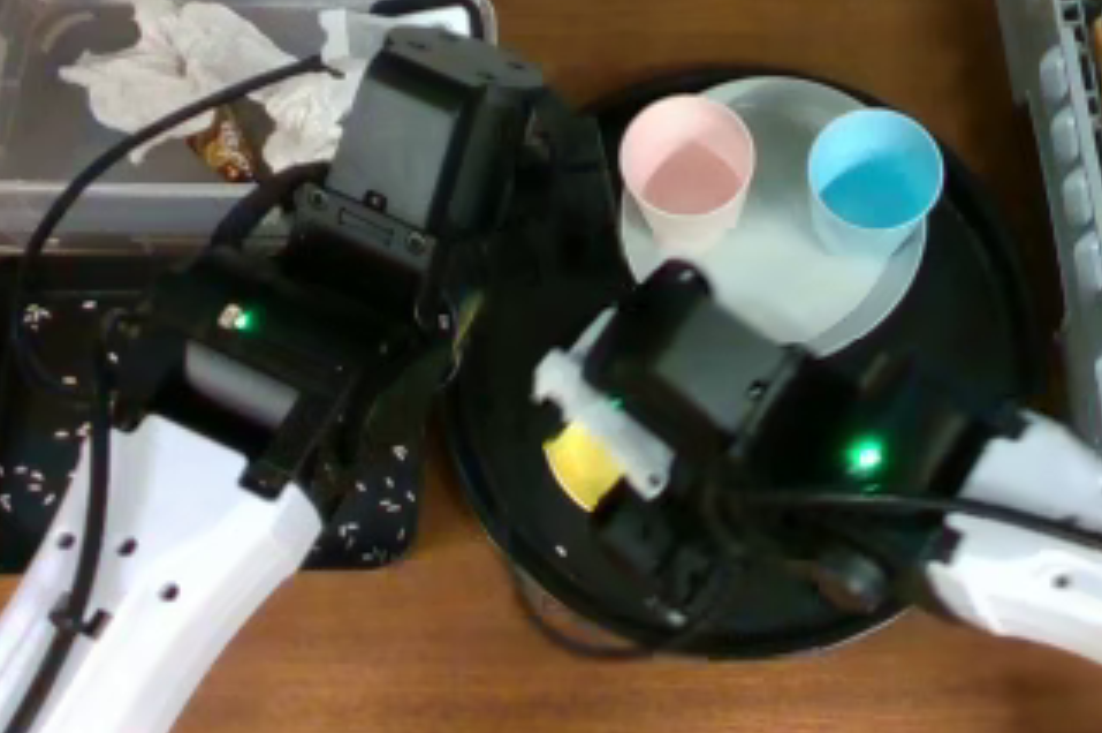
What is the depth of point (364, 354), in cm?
47.3
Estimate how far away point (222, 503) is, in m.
0.449
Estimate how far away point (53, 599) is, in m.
0.436
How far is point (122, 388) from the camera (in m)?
0.464
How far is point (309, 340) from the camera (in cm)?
47.4
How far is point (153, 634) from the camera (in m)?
0.433
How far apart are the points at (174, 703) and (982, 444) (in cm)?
26.3
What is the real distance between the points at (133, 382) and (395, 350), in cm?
7.7
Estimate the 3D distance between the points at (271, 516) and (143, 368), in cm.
6.1
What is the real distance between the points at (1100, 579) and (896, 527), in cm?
6.8
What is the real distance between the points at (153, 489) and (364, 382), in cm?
6.6
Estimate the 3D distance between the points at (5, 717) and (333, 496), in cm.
11.0
